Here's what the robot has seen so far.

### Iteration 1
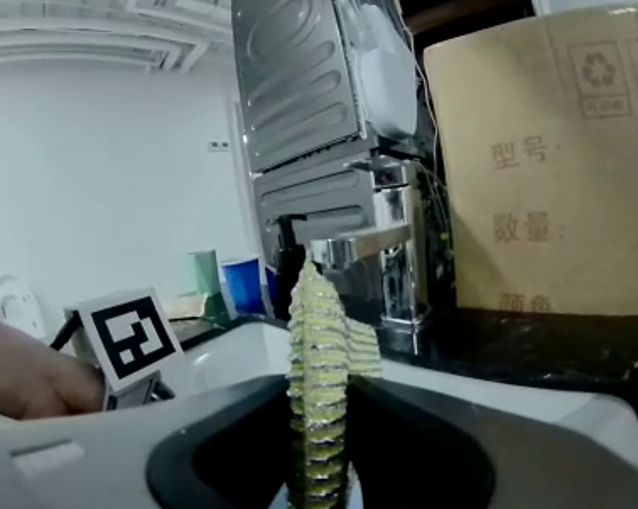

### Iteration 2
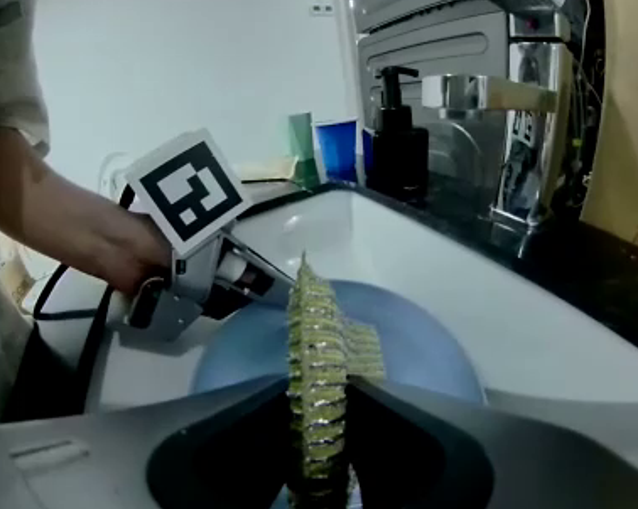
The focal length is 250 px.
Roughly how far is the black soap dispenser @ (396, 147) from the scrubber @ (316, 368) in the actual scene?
254 millimetres.
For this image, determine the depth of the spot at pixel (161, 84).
1487 millimetres.
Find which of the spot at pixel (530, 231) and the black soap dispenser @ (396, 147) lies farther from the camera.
The black soap dispenser @ (396, 147).
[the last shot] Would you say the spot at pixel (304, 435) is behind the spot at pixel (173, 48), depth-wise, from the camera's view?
Nope.
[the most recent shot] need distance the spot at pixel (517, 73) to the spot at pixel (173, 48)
2218 millimetres.
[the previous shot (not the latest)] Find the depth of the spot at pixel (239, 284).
407 millimetres.
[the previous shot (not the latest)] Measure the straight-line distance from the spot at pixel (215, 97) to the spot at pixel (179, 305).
2574 millimetres.
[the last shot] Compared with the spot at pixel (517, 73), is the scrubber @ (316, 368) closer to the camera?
Yep.
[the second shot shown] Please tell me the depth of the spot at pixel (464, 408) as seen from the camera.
61 millimetres.
